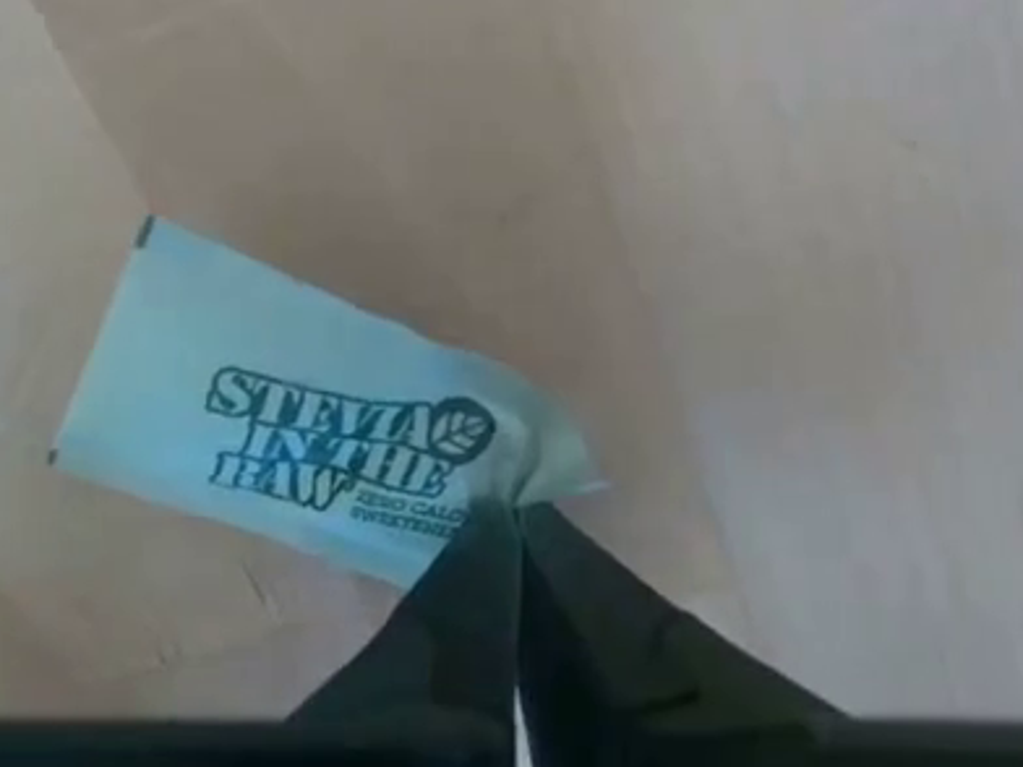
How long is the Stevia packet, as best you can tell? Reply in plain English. In real life, the Stevia packet is about 5.2 cm long.
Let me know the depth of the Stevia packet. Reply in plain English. The Stevia packet appears at a camera distance of 10.2 cm.
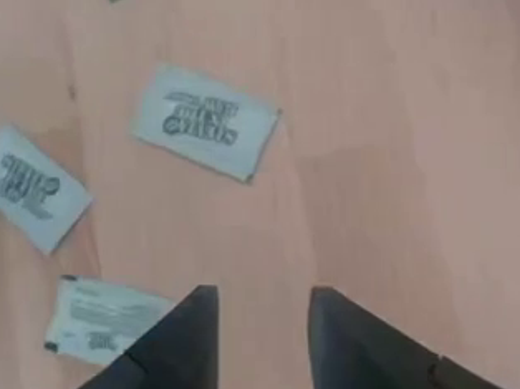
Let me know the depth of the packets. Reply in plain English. The packets appears at a camera distance of 23.7 cm.
